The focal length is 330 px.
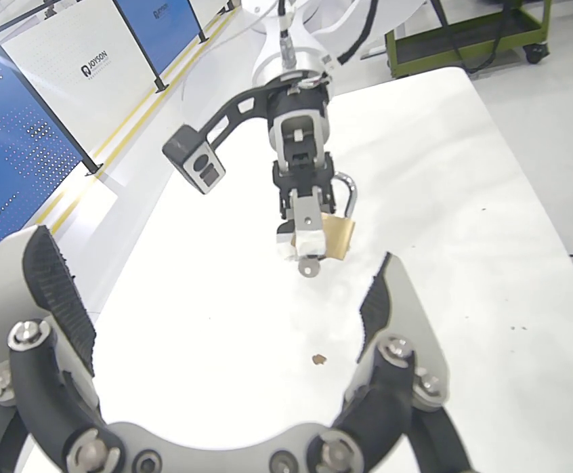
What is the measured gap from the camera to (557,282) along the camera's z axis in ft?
1.110

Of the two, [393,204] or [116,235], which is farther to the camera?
[116,235]

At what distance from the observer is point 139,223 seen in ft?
5.735

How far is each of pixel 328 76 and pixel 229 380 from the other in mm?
321

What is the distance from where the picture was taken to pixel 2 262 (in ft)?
0.250

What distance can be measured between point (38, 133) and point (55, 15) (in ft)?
3.206

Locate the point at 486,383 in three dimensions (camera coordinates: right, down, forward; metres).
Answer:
(0.167, 0.123, 0.295)

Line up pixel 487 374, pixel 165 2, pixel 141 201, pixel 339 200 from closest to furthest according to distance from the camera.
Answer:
1. pixel 487 374
2. pixel 339 200
3. pixel 141 201
4. pixel 165 2

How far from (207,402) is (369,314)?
0.962ft

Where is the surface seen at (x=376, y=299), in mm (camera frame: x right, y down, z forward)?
(29, 21, 113)

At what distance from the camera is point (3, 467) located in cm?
5.7

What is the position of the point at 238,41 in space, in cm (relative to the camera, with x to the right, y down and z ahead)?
(-52.1, -218.4, 356.1)

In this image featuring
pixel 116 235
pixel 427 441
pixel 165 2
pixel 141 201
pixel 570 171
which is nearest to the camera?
pixel 427 441

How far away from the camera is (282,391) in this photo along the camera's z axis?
32.8 cm

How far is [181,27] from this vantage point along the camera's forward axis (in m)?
3.661

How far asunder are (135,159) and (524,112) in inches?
91.00

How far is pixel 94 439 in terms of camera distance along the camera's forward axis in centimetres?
5.2

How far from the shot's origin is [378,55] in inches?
86.14

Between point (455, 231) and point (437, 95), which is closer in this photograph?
point (455, 231)

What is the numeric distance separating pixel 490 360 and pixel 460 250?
0.125 metres

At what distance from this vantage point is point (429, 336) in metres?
0.098

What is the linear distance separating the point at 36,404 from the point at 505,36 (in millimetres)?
2061

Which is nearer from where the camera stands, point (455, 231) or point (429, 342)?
point (429, 342)
